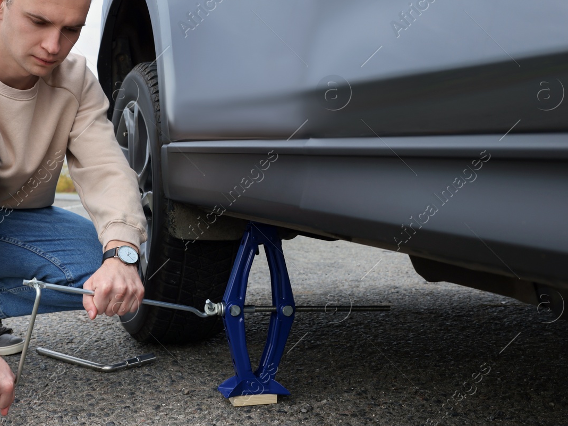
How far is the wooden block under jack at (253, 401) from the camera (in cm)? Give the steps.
Edges: (229, 401), (277, 397)
True size ≈ 10.0 cm
Size in the image = √((277 − 229)² + (401 − 397)²) = 48 px
Focal length ≈ 610 px
Distance = focal length × true size / size in the image = 610 × 10.0 / 48 = 127.1 cm
